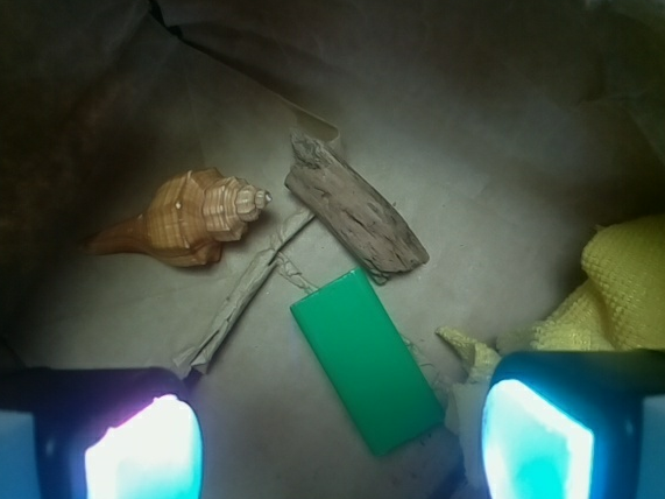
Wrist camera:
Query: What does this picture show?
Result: It shows a spiral seashell, a piece of weathered wood, a green rectangular block and some yellow textured fabric on a dull, pale surface, seen between two gripper fingers.
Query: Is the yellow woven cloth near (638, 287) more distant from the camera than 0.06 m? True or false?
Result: true
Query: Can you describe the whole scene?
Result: Several objects lie on a dim, greyish surface: a brownish-orange spiral shell on the left, a rough piece of wood near the middle, and a smooth green block below it. A crumpled strip of pale material lies between the shell and the block, and yellow textured fabric is bunched up on the right. Two dark gripper fingers with brightly glowing parts show at the bottom corners.
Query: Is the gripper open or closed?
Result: It is open.
